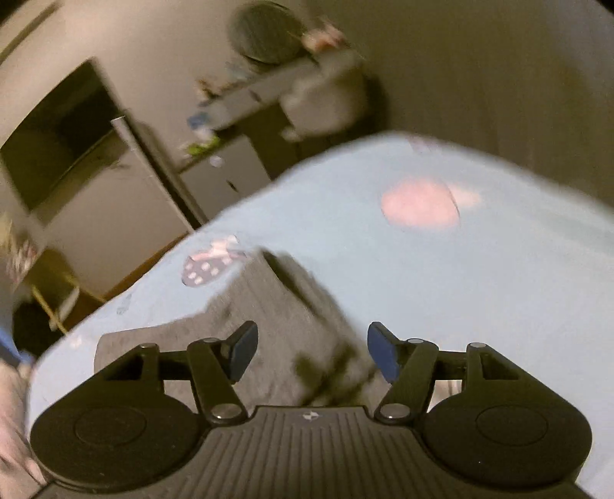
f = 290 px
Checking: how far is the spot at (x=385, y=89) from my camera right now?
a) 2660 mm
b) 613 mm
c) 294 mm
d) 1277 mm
d) 1277 mm
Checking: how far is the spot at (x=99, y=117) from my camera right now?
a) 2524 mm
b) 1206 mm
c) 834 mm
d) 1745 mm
b) 1206 mm
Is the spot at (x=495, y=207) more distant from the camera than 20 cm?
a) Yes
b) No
a) Yes
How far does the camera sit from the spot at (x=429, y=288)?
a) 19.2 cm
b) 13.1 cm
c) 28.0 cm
c) 28.0 cm
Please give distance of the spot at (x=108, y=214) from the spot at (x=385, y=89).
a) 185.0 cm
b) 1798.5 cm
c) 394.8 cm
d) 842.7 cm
a) 185.0 cm
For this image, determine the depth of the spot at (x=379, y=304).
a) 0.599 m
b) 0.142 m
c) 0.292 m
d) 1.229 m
c) 0.292 m
